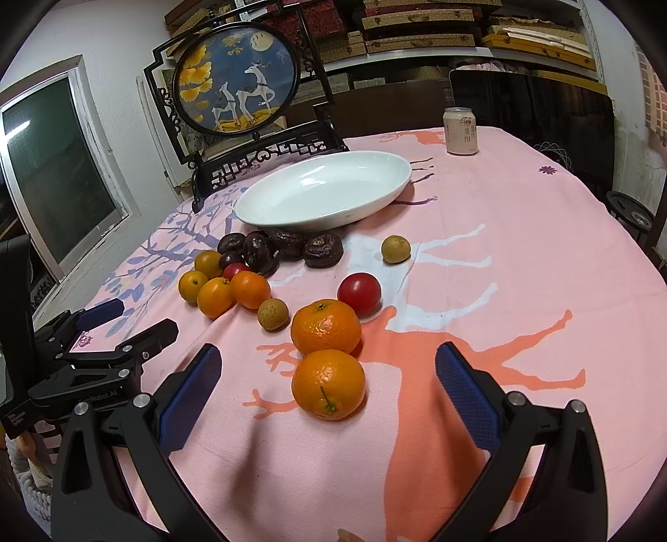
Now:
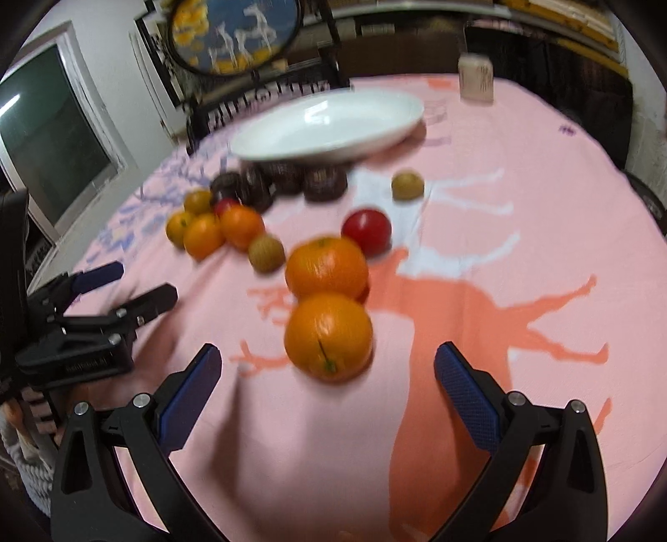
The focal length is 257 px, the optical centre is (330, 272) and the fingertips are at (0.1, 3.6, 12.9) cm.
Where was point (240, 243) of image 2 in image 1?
[248, 304]
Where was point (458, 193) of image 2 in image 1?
[442, 251]
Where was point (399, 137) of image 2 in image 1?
[389, 200]
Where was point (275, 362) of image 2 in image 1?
[283, 406]
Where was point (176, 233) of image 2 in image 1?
[189, 291]
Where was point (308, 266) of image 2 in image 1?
[310, 326]
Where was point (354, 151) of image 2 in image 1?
[348, 216]
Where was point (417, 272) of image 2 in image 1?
[404, 328]
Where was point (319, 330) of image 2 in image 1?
[320, 378]
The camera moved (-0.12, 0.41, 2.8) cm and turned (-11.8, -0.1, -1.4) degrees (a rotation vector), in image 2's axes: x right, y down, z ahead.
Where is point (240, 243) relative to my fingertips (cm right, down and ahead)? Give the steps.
Same point in image 1: (248, 304)
Lens distortion: small
Without the rotation = (248, 304) rotated by (11.8, 0.1, 1.4) degrees = (249, 249)
Disparity in x = 249 − 240 = 9 px, too small to triangulate
Depth ≈ 18.9 cm
Right of the camera ≈ -6.9 cm
Down from the camera ≈ -2.3 cm
From the fingertips = (right, down, depth) − fingertips = (-6.9, -2.3, 18.9) − (0.1, 3.6, 12.9) = (-7.0, -5.9, 6.0) cm
Between the fingers? no
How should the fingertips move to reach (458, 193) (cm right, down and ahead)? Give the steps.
Same point in image 1: (442, 251)
Lens distortion: too large to triangulate
Depth ≈ 19.1 cm
Right of the camera ≈ 10.9 cm
Down from the camera ≈ -6.7 cm
From the fingertips = (right, down, depth) − fingertips = (10.9, -6.7, 19.1) − (0.1, 3.6, 12.9) = (10.8, -10.3, 6.2) cm
Between the fingers? no
